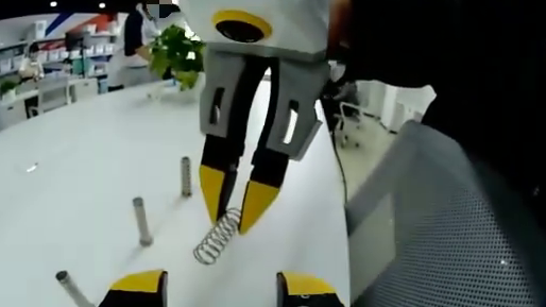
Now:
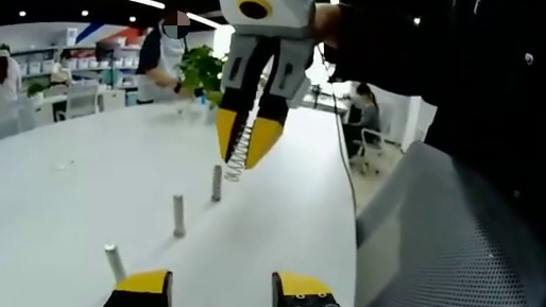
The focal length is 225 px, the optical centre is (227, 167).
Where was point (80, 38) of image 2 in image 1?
[49, 30]
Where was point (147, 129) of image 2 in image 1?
[116, 117]
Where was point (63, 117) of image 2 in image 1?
[35, 112]
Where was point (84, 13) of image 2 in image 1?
[53, 4]
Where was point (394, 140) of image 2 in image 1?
[373, 113]
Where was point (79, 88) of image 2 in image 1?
[50, 81]
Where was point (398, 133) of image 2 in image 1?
[377, 106]
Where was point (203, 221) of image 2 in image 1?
[175, 220]
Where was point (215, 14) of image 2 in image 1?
out of view
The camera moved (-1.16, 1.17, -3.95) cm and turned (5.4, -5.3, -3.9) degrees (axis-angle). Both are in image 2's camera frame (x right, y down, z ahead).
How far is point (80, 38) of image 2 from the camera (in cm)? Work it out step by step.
Same point in image 1: (49, 30)
Lens distortion: too large to triangulate
Depth by eye ≈ 333.3 cm
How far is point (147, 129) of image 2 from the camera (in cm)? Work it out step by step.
Same point in image 1: (116, 117)
Lens distortion: too large to triangulate
Depth by eye ≈ 77.4 cm
